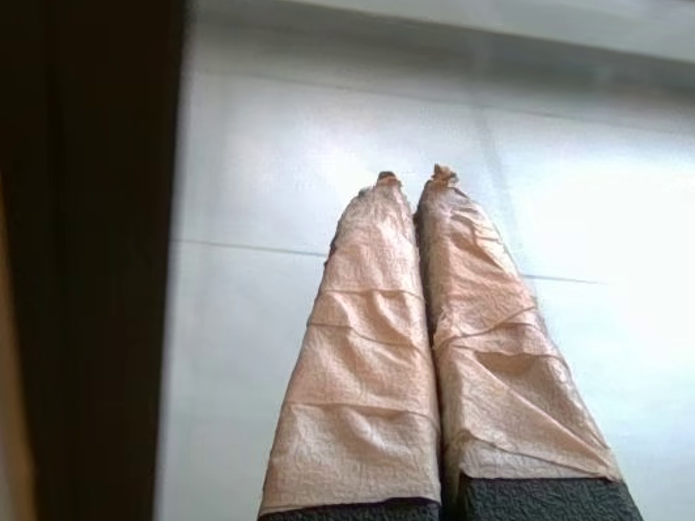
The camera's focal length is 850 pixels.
Q1. Who is nearer to the camera, pixel x=109, y=395 or pixel x=102, y=62?
A1. Checking pixel x=109, y=395 against pixel x=102, y=62, the one with less depth is pixel x=102, y=62.

Q2. Who is nearer to the camera, pixel x=110, y=155 or pixel x=50, y=326?
A2. Checking pixel x=110, y=155 against pixel x=50, y=326, the one with less depth is pixel x=110, y=155.

